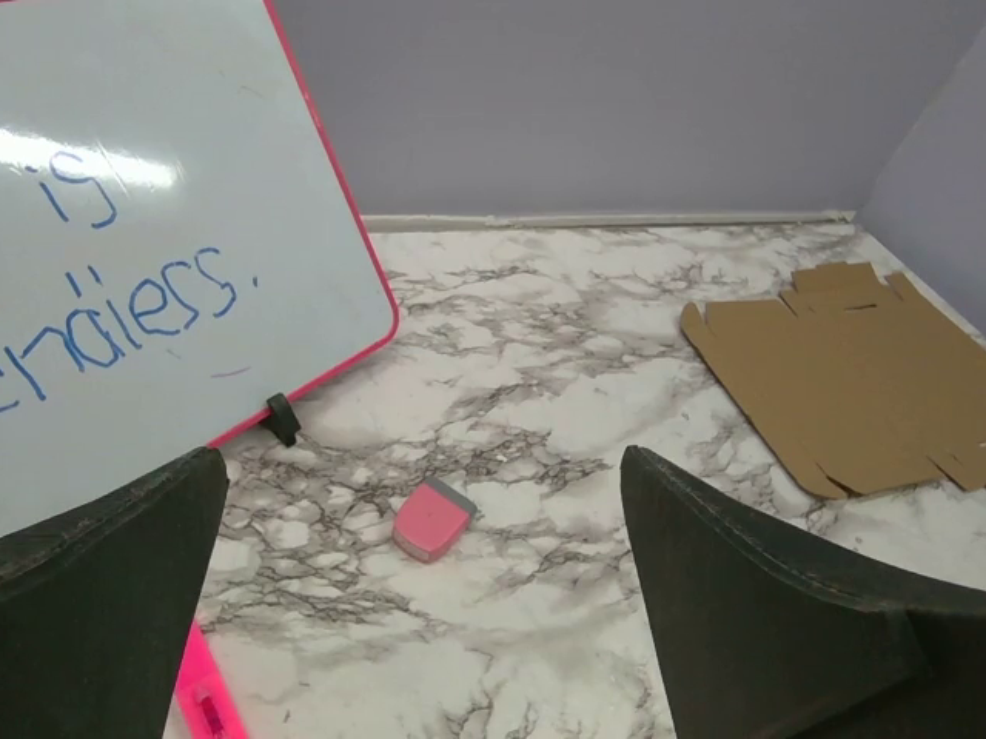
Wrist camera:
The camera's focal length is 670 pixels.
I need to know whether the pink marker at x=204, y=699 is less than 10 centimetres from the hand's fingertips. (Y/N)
N.
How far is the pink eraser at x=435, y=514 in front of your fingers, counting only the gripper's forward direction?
0.142 metres.
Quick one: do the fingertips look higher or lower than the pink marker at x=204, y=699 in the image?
Higher.
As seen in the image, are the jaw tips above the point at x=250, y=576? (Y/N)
Y.
